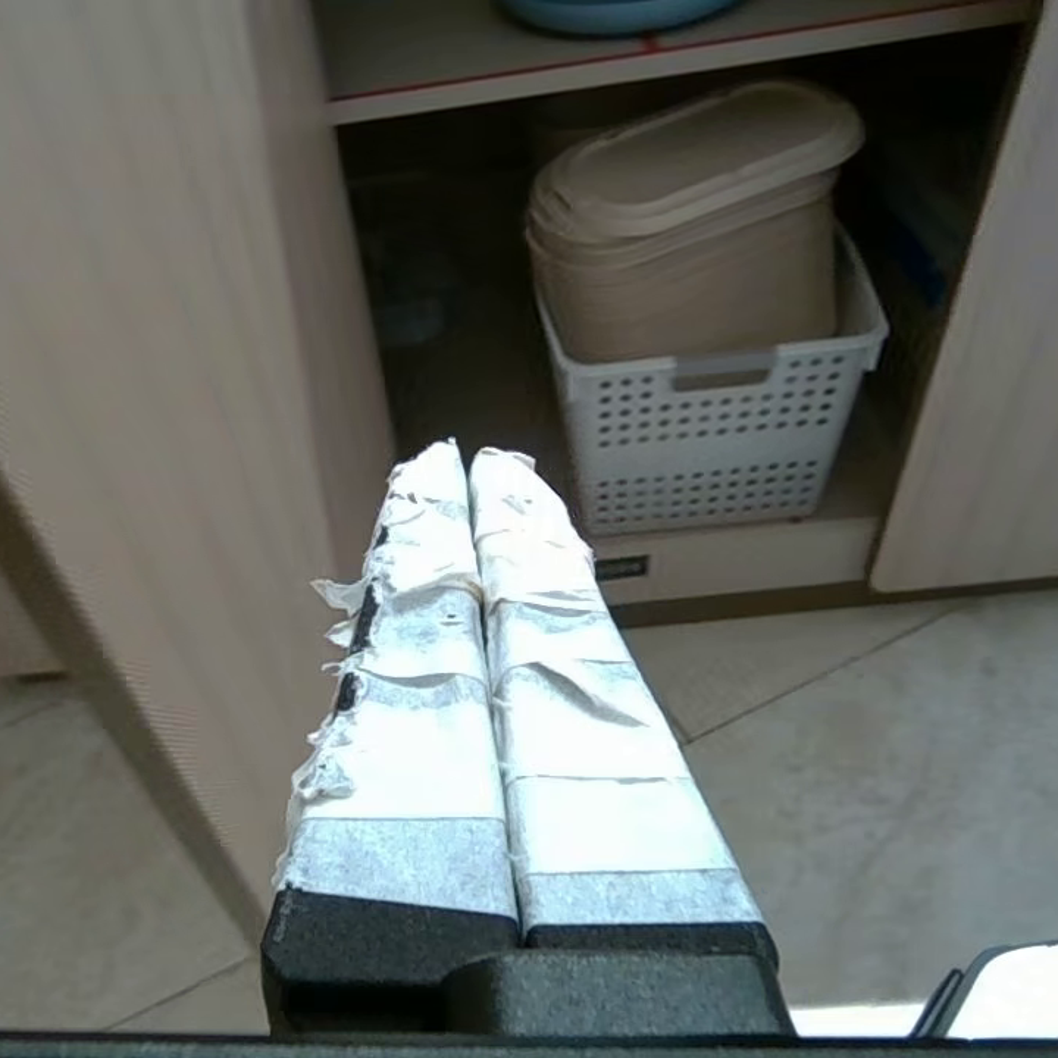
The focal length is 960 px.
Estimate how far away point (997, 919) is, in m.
0.69
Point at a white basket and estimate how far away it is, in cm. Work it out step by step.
Location: (701, 431)
Opposite edges: (567, 434), (876, 362)
Size in pixels = sqrt((876 - 567)**2 + (434 - 362)**2) = 317 px
True size ~ 24.8 cm
Depth = focal length * true size / size in pixels = 960 * 24.8 / 317 = 75.1 cm
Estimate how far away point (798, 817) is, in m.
0.76
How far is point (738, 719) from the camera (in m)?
0.83
